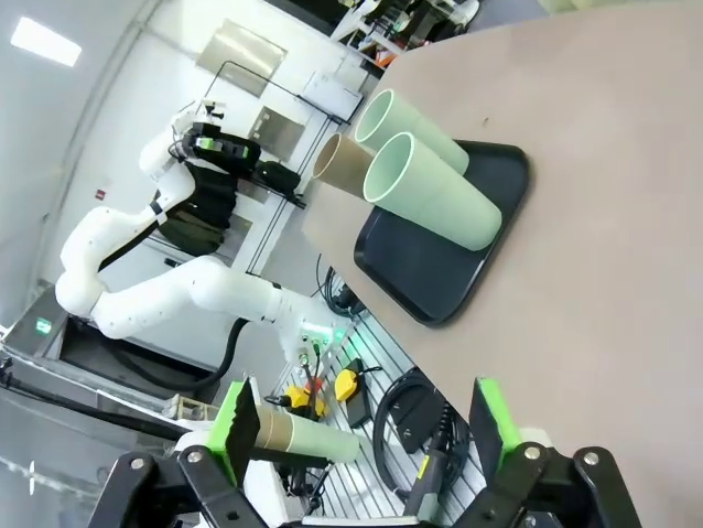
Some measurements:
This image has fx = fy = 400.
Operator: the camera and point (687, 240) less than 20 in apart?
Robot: Yes.
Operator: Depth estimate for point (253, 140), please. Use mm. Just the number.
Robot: 4043
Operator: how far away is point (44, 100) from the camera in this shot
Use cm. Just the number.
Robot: 223
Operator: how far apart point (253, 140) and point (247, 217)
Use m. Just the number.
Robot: 0.84
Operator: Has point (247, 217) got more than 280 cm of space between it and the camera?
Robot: Yes.
